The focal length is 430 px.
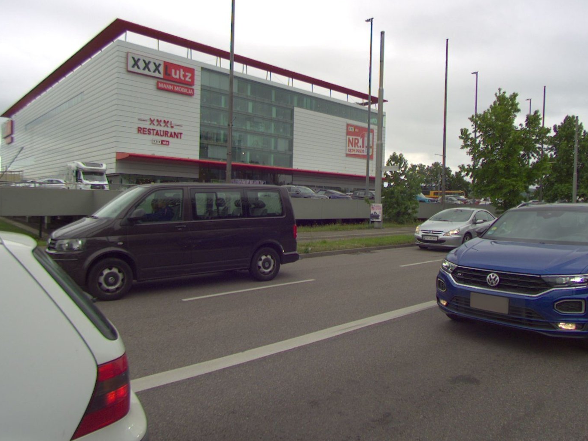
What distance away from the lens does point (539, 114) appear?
3264cm

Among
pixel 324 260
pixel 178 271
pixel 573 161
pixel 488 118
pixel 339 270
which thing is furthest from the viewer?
pixel 573 161

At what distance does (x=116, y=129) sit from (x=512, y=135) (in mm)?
58988

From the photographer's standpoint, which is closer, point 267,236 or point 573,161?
point 267,236

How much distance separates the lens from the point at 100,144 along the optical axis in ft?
244

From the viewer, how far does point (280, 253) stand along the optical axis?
8.99 meters

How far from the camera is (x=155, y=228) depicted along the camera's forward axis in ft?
23.9

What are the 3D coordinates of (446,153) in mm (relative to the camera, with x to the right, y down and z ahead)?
(9543, -4019, 26860)

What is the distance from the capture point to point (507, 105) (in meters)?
35.1

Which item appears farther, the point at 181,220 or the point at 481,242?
the point at 181,220

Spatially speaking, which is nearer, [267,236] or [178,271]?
[178,271]

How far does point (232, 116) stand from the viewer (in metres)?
16.7

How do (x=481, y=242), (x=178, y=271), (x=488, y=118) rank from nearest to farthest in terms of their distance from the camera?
(x=481, y=242)
(x=178, y=271)
(x=488, y=118)

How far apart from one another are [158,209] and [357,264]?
504 centimetres

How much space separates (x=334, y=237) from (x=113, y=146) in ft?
207

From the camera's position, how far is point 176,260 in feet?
24.5

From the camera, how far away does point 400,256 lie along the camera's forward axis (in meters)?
12.2

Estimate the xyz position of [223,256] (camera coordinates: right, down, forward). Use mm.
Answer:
(-1328, 661, 8039)

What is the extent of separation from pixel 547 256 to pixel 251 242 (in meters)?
5.19

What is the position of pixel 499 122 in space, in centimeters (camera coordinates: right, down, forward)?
(1614, -746, 3371)

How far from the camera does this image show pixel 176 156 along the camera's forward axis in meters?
76.9

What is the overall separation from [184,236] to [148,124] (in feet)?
234

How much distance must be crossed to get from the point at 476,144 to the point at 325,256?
27.6m
